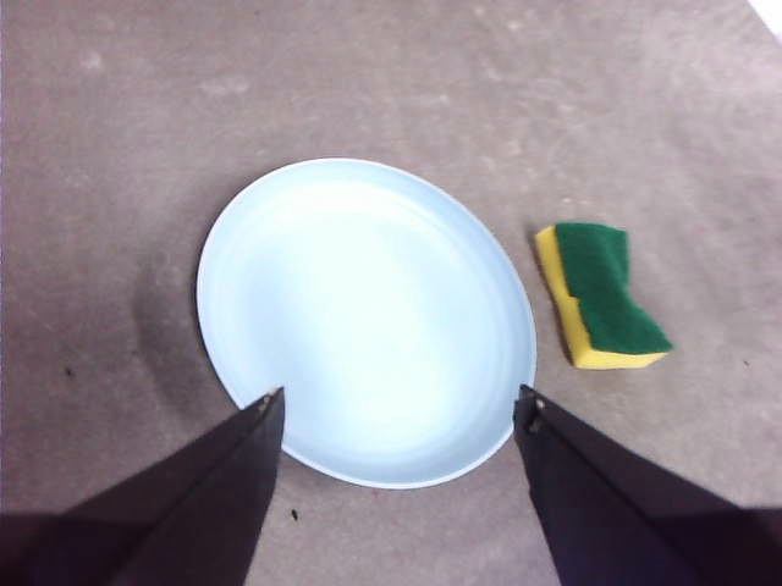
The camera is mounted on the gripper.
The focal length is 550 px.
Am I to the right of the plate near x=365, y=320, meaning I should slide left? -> Yes.
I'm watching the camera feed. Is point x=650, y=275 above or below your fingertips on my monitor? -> Above.
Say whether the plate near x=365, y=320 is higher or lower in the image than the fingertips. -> Higher.
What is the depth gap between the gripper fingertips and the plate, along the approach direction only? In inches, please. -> 7.7
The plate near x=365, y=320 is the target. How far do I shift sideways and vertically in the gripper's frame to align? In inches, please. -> left: 0.8, down: 2.4
